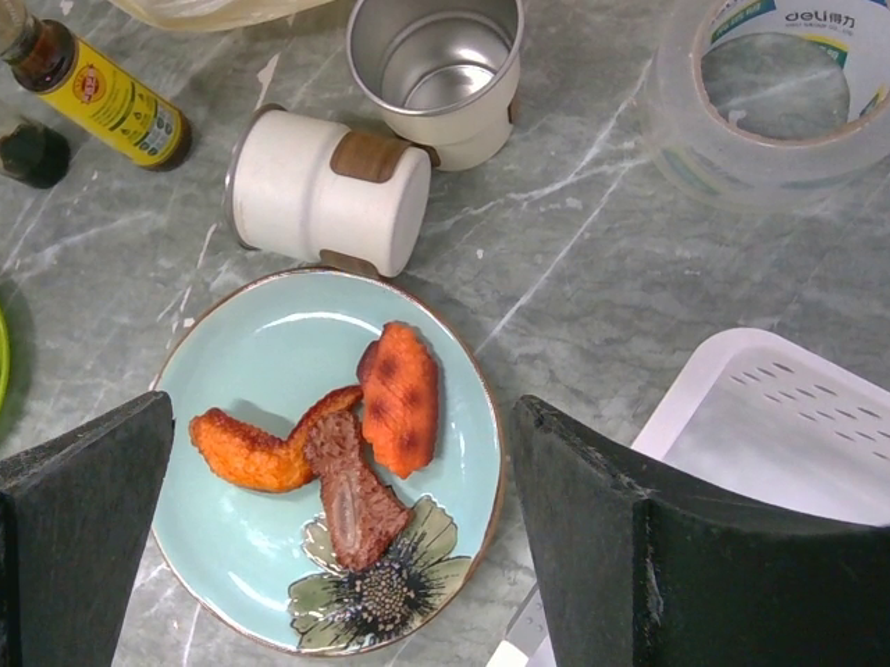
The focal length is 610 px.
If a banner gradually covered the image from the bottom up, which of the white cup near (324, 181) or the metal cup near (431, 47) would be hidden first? the white cup
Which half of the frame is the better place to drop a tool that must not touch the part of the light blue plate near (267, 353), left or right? right
